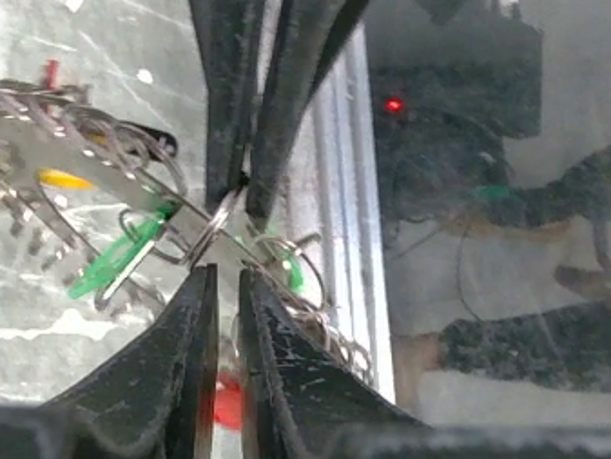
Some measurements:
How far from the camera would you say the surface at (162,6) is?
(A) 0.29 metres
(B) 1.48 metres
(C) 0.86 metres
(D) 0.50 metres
(D)
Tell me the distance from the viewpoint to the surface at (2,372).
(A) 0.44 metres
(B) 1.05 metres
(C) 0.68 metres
(A)
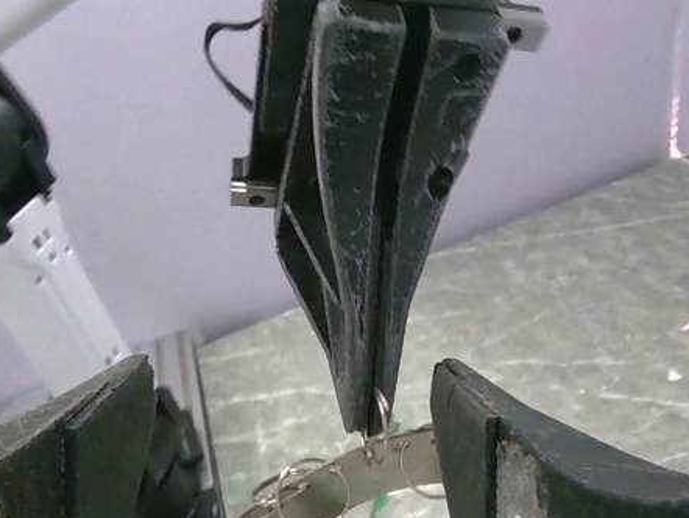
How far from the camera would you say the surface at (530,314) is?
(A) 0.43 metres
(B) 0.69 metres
(B)
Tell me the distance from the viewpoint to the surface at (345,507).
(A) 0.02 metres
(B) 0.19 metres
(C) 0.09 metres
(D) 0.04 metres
(B)
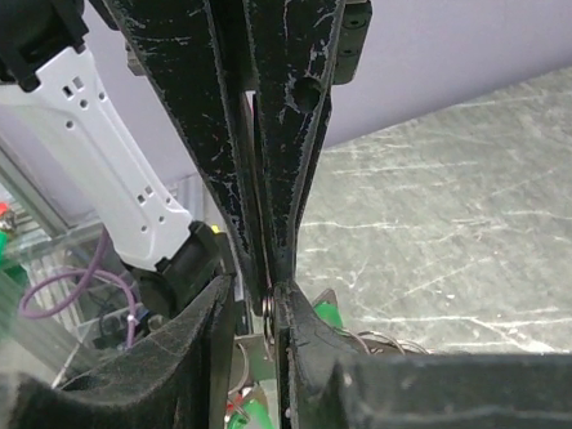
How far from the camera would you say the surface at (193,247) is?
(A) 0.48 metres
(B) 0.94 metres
(A)
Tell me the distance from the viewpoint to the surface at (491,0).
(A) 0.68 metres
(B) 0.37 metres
(A)
